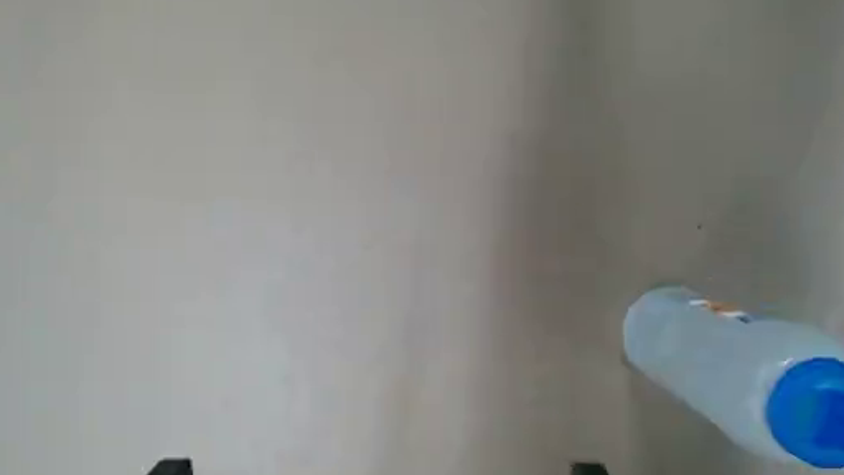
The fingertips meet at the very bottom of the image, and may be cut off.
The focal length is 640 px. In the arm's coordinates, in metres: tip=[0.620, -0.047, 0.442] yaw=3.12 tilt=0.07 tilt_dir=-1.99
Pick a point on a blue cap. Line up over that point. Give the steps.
Blue cap: pixel (833, 413)
Where the gripper would land: (407, 288)
Error right in the picture ≈ 0.240 m
Error up in the picture ≈ -0.047 m
Picture right, in the arm's axes = (cos(yaw), sin(yaw)) = (cos(3.12), sin(3.12)) = (-1.000, 0.022)
Picture up, in the arm's axes = (-sin(yaw), cos(yaw)) = (-0.022, -1.000)
Move = error right × picture right + error up × picture up = 0.240 × (-1.000, 0.022) + (-0.047) × (-0.022, -1.000) = (-0.239, 0.052) m
Goal = tip + move = (0.620, -0.047) + (-0.239, 0.052) = (0.381, 0.005) m
Distance to move = √((-0.239)² + 0.052²) = 0.245 m
Lined up to begin with (within 0.02 m)? 0.245 ≥ 0.02, so no
